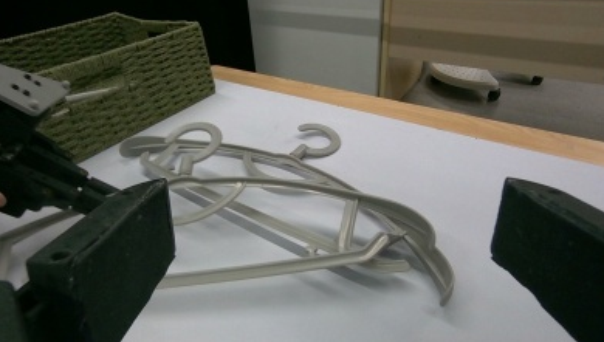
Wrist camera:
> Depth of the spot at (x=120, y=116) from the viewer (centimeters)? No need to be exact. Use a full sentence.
The spot at (x=120, y=116) sits 47 cm from the camera.
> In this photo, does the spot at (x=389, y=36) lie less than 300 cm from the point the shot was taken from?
Yes
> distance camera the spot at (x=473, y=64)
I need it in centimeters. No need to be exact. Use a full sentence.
From the lens, the spot at (x=473, y=64) is about 132 cm away.
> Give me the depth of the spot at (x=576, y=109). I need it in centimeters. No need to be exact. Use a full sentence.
The camera sees the spot at (x=576, y=109) at a depth of 160 cm.
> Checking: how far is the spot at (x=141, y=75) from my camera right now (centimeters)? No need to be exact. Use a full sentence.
The photo places the spot at (x=141, y=75) at a depth of 48 cm.
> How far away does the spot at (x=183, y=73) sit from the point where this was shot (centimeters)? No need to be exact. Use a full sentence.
The spot at (x=183, y=73) appears at a camera distance of 53 cm.
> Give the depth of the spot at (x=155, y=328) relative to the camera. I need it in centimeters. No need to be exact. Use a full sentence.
The distance from the camera to the spot at (x=155, y=328) is 25 cm.
